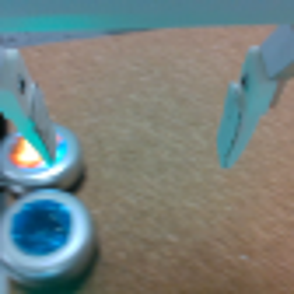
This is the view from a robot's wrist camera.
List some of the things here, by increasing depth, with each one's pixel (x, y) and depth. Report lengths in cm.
round silver container: [75, 257], 25.3 cm
round silver container: [61, 173], 29.8 cm

